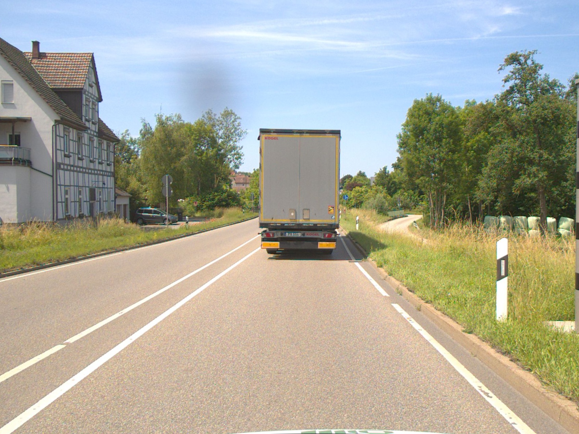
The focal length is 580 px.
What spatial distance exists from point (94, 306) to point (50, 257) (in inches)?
291

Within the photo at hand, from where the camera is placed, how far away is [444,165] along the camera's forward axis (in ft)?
180

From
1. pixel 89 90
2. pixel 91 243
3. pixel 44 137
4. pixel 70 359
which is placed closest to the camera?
pixel 70 359

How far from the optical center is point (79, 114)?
158 ft

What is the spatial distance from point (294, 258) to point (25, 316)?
431 inches

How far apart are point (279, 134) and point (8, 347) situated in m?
12.2

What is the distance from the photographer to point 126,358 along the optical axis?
622cm

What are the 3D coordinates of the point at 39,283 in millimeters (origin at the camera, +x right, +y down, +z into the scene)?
(-5213, 1314, 12473)

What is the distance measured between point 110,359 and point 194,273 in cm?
809

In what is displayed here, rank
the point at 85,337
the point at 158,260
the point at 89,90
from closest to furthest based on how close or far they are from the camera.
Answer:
1. the point at 85,337
2. the point at 158,260
3. the point at 89,90

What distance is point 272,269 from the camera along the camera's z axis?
15393 mm

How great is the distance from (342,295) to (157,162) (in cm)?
6381

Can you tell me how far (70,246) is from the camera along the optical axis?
19.4m

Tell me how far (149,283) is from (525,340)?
8.57 m

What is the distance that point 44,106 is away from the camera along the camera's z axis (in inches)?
1646

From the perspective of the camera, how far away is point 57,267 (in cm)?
1576

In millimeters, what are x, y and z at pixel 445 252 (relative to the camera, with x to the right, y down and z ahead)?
(4224, 912, 15675)

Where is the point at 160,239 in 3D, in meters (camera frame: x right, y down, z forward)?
(-5.94, 1.01, 27.26)

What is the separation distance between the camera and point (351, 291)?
11.6 meters

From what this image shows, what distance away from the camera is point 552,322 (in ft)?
25.0

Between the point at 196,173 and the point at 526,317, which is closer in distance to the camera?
the point at 526,317

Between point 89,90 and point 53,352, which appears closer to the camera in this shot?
point 53,352

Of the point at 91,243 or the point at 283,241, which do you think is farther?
the point at 91,243
